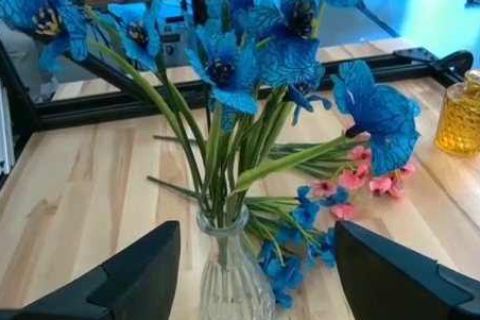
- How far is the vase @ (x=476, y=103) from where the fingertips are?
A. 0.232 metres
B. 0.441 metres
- B.
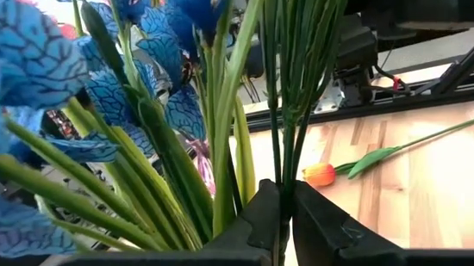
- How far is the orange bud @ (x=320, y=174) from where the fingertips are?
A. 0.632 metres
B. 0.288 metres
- B.
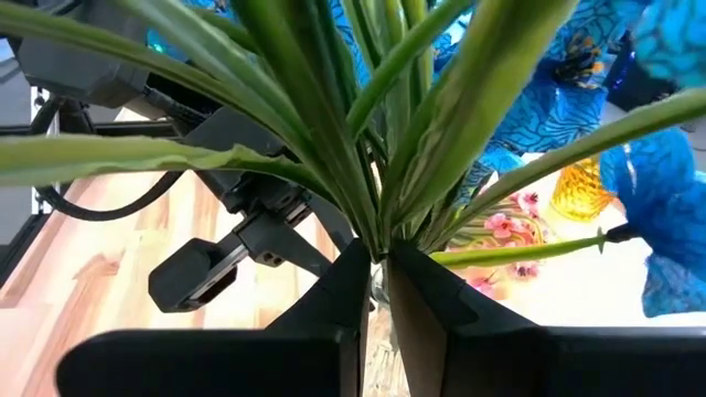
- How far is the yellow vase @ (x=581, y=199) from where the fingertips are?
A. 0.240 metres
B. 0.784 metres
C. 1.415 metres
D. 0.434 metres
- D.
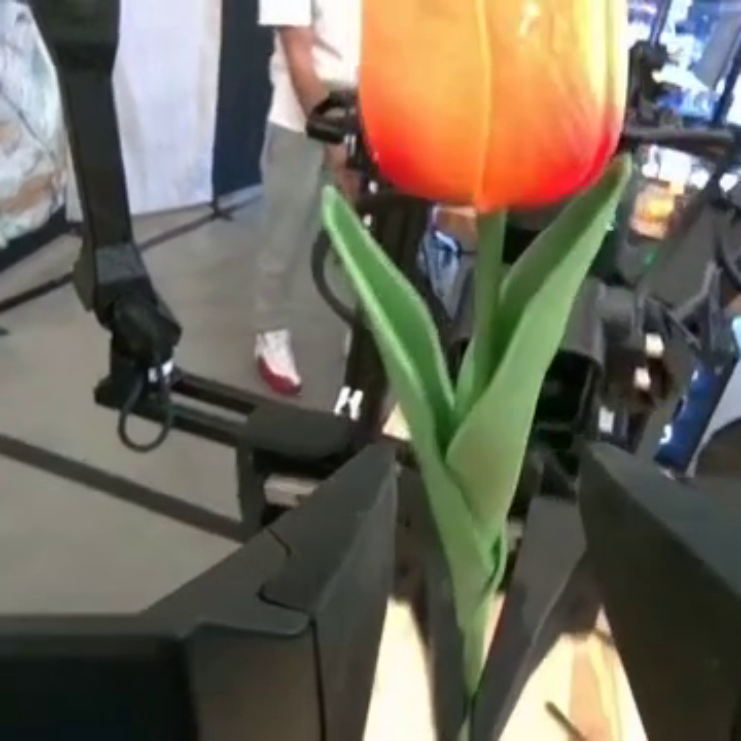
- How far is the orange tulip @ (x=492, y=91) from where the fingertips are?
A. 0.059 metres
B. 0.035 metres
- A.
